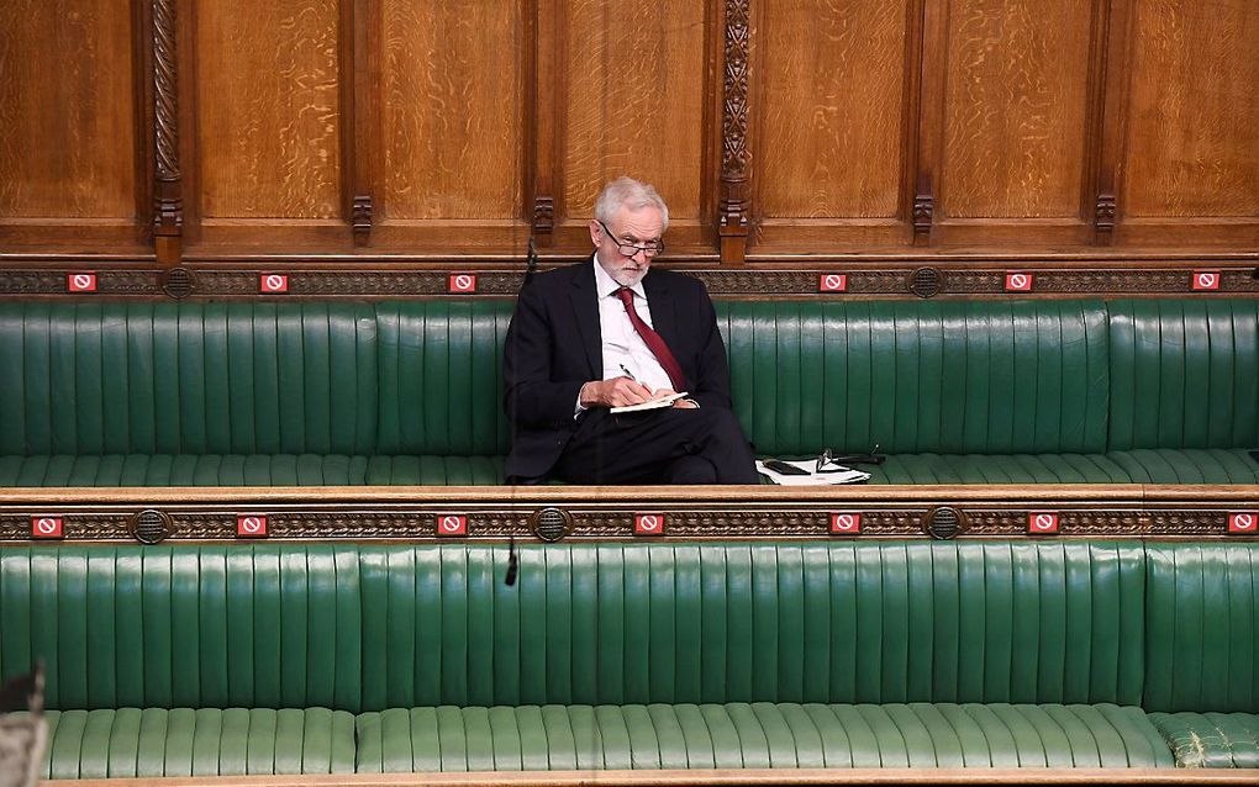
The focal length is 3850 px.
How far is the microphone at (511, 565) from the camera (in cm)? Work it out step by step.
Edges: (513, 537), (508, 586)
Real size across the line of sight ≈ 12.7 cm
Apparent size = √((513 - 508)² + (586 - 537)²) = 49 px
Distance from the camera = focal length · real size / apparent size = 3850 · 12.7 / 49 = 997.9 cm
